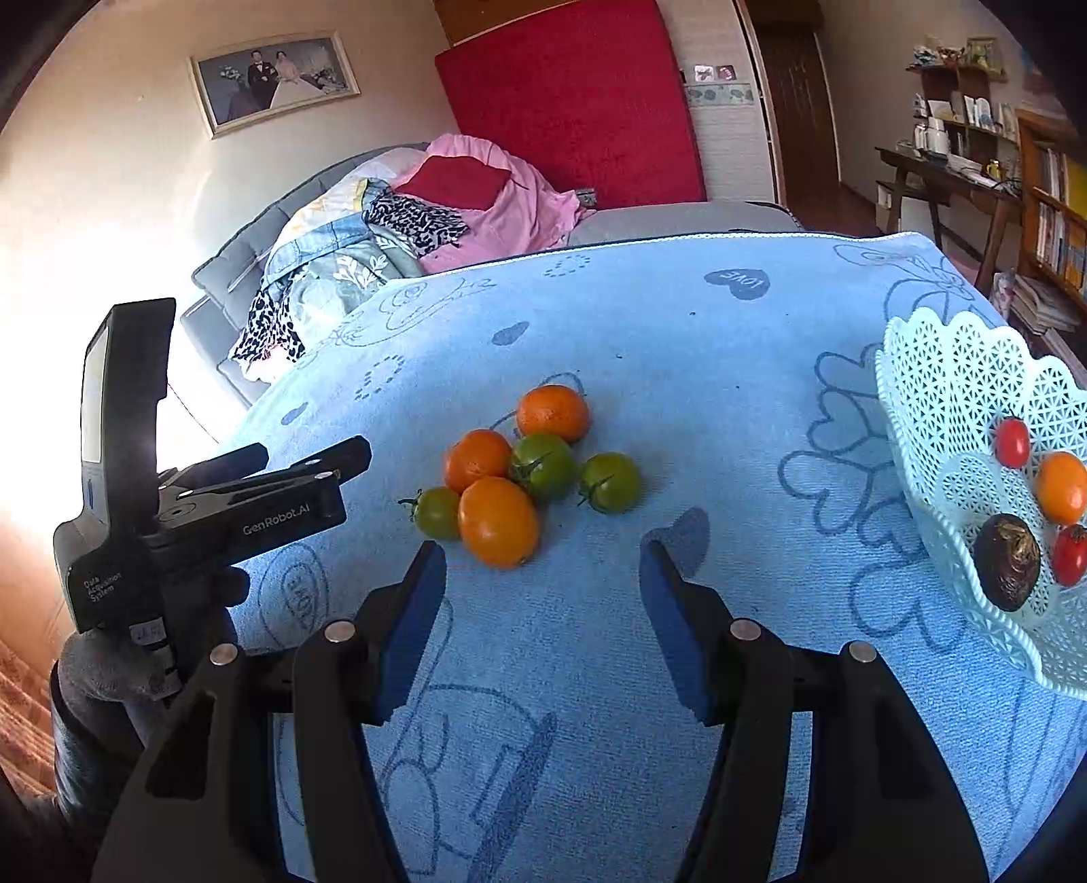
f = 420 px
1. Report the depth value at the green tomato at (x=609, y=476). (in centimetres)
Estimated at 18.6 cm.
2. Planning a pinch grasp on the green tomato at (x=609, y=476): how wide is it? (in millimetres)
Probably around 29 mm.
